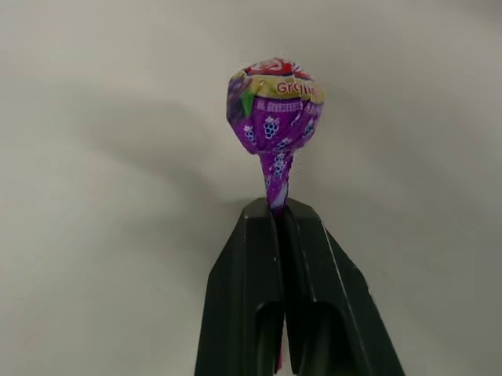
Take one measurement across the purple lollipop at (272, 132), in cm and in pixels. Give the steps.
True size ≈ 2.4 cm
Edges: (244, 147), (322, 108)
Apparent size = √((322 − 244)² + (147 − 108)²) = 87 px
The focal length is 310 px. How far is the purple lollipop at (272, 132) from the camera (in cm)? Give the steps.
Distance = focal length × true size ÷ apparent size = 310 × 2.4 ÷ 87 = 8.6 cm
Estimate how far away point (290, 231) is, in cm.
7.5
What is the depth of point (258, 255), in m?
0.066
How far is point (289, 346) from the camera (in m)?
0.069
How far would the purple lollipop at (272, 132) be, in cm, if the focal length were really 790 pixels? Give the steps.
Distance = focal length × true size ÷ apparent size = 790 × 2.4 ÷ 87 = 21.8 cm
